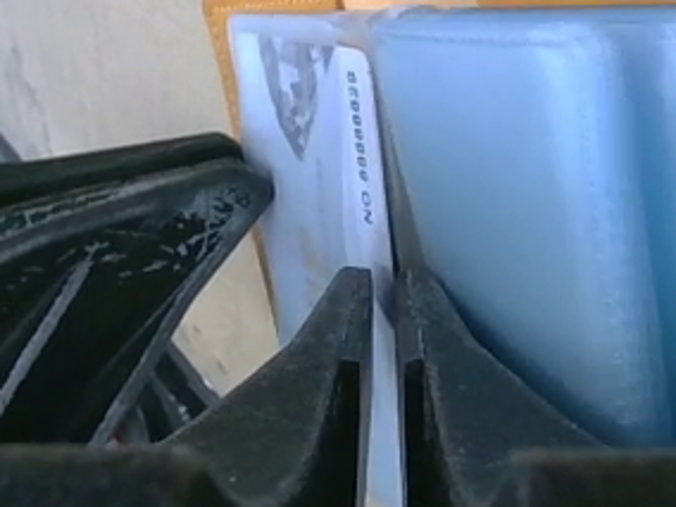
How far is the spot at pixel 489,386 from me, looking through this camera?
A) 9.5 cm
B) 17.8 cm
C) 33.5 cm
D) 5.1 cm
A)
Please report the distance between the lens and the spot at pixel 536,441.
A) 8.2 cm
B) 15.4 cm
A)
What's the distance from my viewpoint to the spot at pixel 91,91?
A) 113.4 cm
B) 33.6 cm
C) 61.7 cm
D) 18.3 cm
B)
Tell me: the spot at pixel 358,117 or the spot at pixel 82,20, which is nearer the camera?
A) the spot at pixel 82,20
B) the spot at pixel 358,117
B)
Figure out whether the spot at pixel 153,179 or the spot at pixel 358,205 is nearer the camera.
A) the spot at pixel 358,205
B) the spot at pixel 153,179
A)
